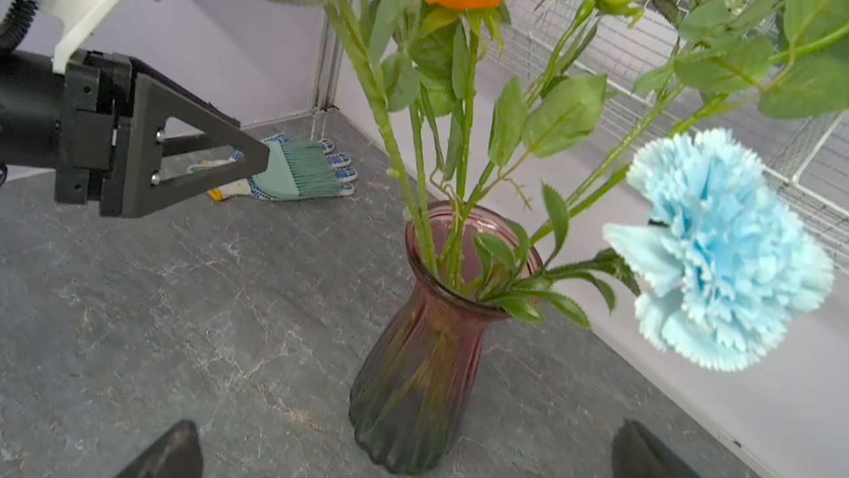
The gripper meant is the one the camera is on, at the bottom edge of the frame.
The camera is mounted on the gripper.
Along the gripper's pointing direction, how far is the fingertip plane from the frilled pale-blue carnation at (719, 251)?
5.7 centimeters

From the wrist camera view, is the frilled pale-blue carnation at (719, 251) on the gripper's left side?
Nope

